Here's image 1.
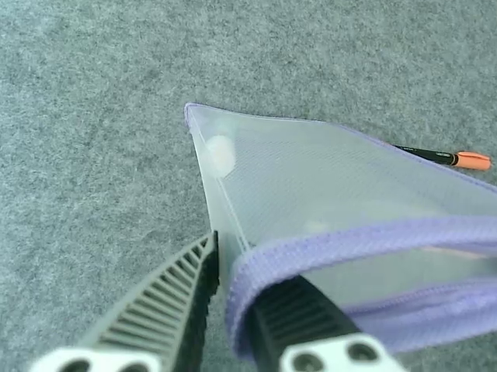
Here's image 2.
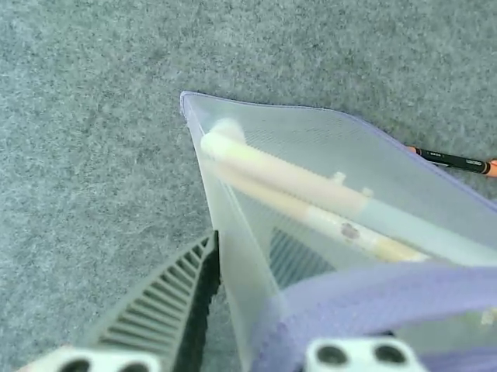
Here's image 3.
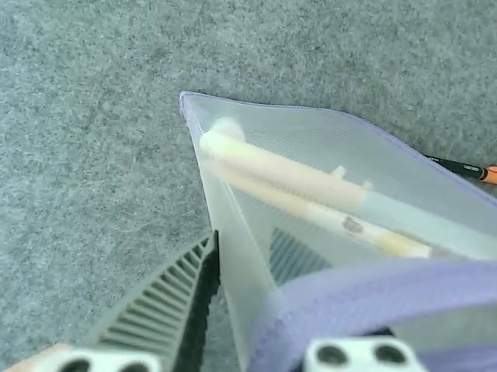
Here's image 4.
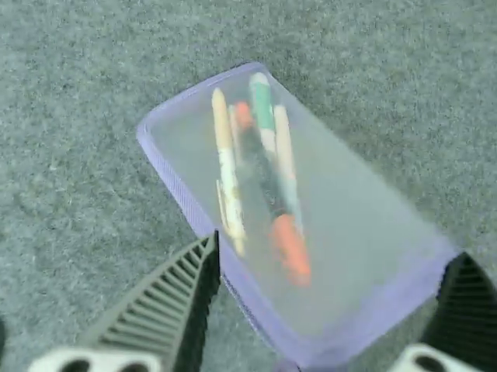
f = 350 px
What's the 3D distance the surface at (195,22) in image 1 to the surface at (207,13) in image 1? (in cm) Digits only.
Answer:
1.4
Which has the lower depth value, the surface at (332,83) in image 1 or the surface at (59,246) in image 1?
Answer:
surface at (59,246) in image 1
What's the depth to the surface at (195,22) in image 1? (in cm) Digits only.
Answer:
28.8
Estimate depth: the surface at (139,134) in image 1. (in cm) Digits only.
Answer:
26.6
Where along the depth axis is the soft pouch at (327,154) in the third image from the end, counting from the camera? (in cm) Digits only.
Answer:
24.8
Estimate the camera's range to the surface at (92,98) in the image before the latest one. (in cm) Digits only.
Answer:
23.8
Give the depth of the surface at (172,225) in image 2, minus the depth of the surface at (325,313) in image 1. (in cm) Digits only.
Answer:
16.9
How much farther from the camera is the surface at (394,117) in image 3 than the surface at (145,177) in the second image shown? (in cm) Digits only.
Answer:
3.9
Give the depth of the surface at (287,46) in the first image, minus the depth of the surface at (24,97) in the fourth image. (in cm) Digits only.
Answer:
4.7
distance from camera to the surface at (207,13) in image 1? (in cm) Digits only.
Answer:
29.1
